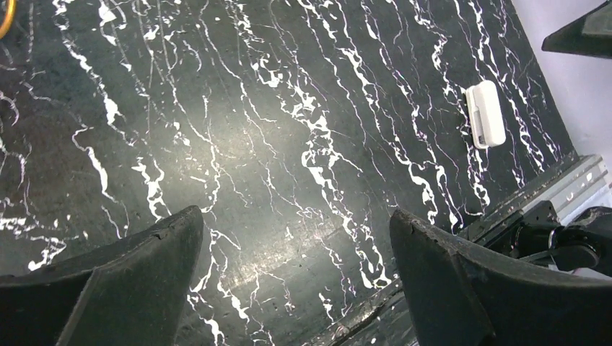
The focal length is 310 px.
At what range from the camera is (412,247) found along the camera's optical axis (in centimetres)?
12.0

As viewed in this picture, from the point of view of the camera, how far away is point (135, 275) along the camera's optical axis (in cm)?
8.8

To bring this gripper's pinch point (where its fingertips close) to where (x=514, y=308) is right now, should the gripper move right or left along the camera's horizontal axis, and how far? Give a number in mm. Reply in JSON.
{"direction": "right", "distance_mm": 46}

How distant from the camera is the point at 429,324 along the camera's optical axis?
4.10 inches

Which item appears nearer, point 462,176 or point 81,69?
point 81,69

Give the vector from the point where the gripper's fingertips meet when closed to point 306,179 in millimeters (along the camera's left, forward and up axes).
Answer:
(-10, 257, 14)

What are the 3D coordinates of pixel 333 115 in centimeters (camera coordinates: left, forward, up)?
(-4.5, 43.0, 8.3)

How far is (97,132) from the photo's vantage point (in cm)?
32.9

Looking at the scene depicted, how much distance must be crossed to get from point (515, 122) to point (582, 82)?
0.168 metres

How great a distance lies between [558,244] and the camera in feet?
1.448

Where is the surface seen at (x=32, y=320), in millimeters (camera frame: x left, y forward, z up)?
(48, 55, -26)

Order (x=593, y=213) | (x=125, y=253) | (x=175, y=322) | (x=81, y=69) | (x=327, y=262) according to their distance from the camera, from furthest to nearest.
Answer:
(x=593, y=213)
(x=327, y=262)
(x=81, y=69)
(x=175, y=322)
(x=125, y=253)

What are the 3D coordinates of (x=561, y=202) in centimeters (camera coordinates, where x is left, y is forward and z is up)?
(-48.9, 57.6, -5.0)

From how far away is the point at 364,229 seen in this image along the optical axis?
428 mm

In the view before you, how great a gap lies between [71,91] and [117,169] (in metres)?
0.094

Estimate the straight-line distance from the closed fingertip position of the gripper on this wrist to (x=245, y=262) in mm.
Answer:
243

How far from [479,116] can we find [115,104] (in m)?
0.523

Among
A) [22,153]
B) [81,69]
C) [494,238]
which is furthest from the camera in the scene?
[494,238]

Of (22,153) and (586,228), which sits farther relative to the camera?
(586,228)

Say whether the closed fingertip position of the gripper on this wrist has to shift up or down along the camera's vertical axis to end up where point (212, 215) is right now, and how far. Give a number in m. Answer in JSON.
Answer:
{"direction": "down", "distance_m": 0.028}

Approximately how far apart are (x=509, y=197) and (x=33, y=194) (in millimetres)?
665

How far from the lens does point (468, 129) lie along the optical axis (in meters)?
0.516

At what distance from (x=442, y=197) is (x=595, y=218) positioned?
197 millimetres

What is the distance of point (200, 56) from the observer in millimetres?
376

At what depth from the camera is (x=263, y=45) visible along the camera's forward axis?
0.406 metres

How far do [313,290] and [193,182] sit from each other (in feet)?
0.650

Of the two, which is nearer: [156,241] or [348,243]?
[156,241]
